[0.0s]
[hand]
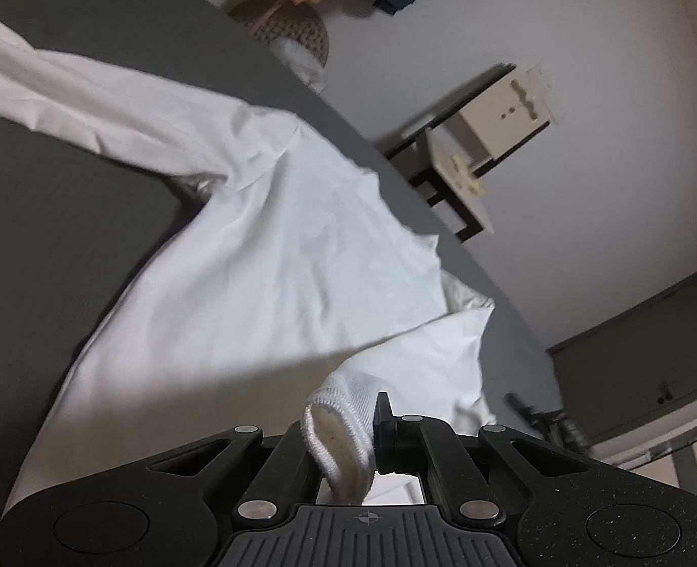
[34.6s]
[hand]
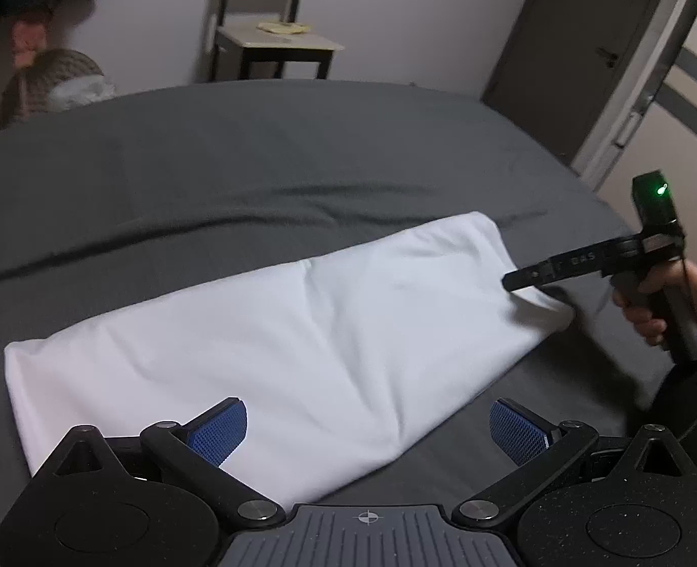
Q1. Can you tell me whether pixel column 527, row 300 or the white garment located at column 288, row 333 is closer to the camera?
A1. the white garment located at column 288, row 333

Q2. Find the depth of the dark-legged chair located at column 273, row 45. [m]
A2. about 1.08 m

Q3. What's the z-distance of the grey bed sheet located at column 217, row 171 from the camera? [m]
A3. about 0.37 m

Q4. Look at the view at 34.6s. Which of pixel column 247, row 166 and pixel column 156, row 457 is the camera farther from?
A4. pixel column 247, row 166

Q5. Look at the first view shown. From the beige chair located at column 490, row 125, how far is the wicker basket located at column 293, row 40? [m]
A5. about 0.94 m

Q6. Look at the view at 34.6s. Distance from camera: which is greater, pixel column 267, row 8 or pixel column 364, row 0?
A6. pixel column 364, row 0

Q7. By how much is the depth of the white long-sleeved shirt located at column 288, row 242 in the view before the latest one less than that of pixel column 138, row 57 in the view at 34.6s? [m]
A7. 0.85 m

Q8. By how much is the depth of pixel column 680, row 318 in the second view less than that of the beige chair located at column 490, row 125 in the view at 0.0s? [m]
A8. 1.29 m

